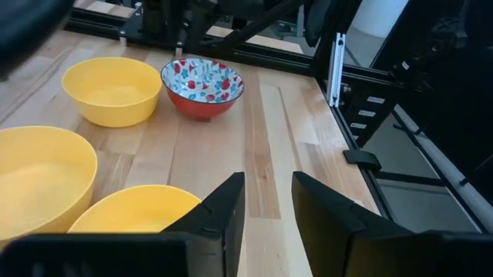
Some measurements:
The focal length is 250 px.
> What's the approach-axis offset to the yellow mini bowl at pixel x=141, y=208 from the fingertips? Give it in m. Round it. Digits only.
0.10
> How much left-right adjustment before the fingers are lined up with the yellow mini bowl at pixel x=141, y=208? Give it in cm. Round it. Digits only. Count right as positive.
-11
